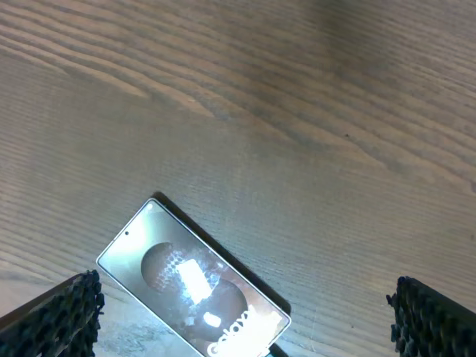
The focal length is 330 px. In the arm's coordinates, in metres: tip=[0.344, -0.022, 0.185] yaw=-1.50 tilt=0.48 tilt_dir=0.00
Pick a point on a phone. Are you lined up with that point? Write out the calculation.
Phone: pixel (157, 259)
Going straight down, the gripper lands at: (245, 222)
Gap right in the picture ≈ -0.075 m
Gap up in the picture ≈ -0.031 m
Picture right, in the arm's axes = (cos(yaw), sin(yaw)) = (cos(-1.50), sin(-1.50)) = (0.071, -0.997)
Picture up, in the arm's axes = (-sin(yaw), cos(yaw)) = (0.997, 0.071)
Move = gap right * picture right + gap up * picture up = -0.075 * (0.071, -0.997) + (-0.031) * (0.997, 0.071) = (-0.036, 0.073) m
New position = tip + move = (0.344, -0.022) + (-0.036, 0.073) = (0.308, 0.051) m
Length of the move = sqrt((-0.036)^2 + 0.073^2) = 0.081 m
Lined up (within 0.02 m)? 0.081 >= 0.02, so no
